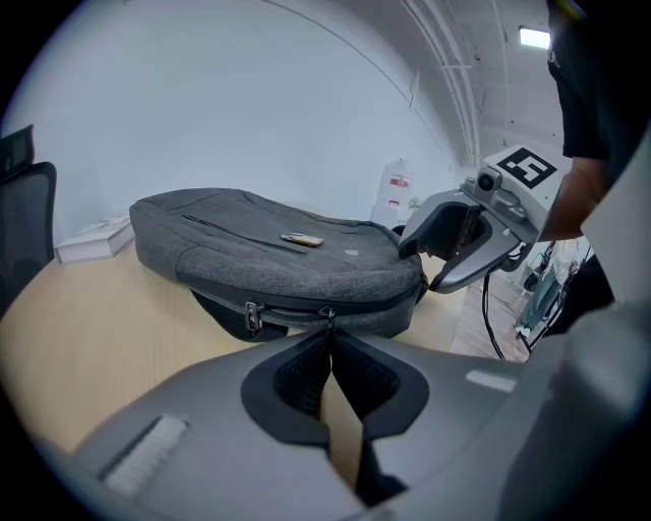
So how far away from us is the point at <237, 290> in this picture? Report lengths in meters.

0.116 m or so.

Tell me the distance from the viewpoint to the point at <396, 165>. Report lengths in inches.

The point at <396, 165> sits about 49.9 in away.

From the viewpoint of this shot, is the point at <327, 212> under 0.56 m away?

No.

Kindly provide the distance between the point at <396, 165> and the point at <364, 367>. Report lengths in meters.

I get 1.632 m.

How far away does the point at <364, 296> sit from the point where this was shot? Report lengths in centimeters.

Around 12.2 cm.

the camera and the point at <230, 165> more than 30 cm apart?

Yes.

